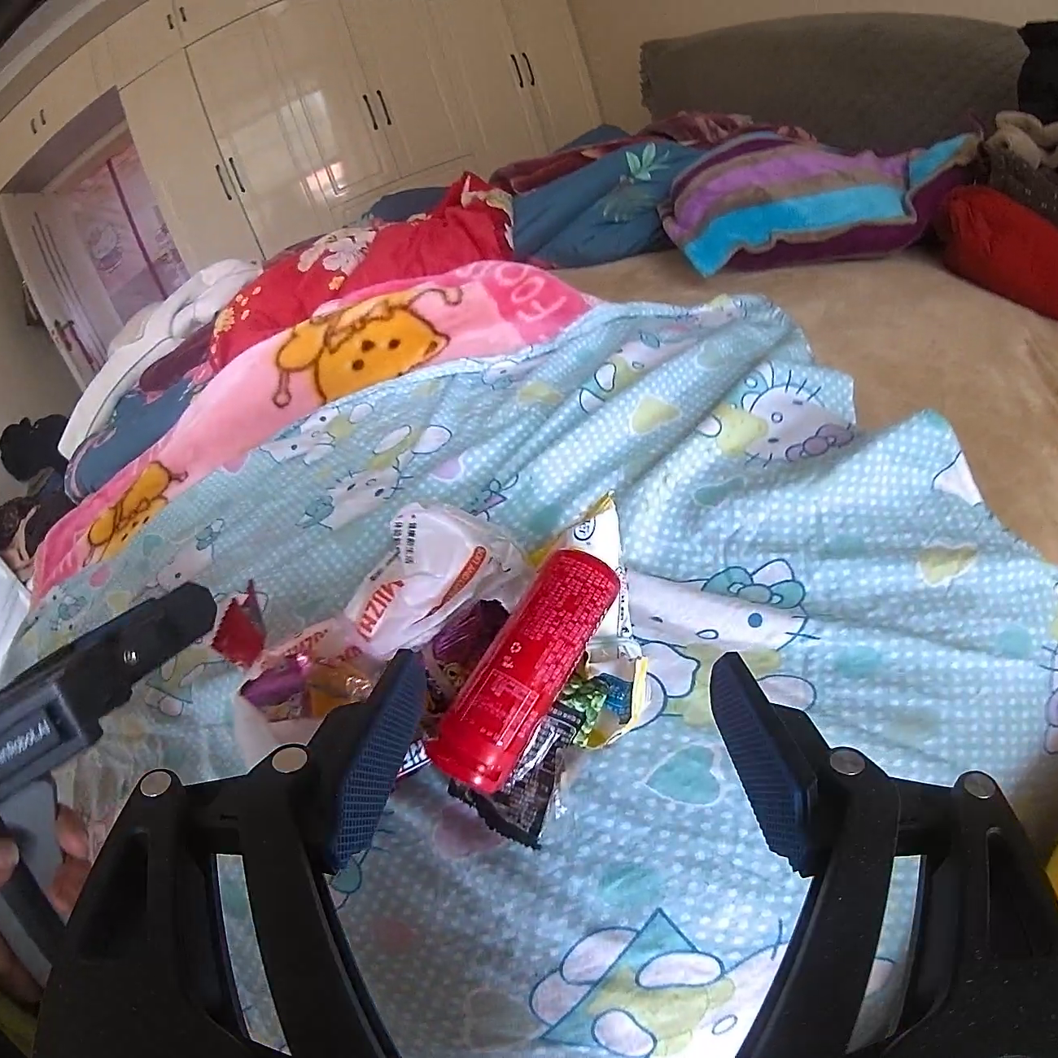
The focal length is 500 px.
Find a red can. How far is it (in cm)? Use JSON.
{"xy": [488, 725], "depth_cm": 15.5}
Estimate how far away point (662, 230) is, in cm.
68.5
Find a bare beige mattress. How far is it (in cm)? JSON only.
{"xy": [872, 321], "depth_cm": 40.2}
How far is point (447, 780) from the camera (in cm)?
19.4
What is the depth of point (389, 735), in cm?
9.4
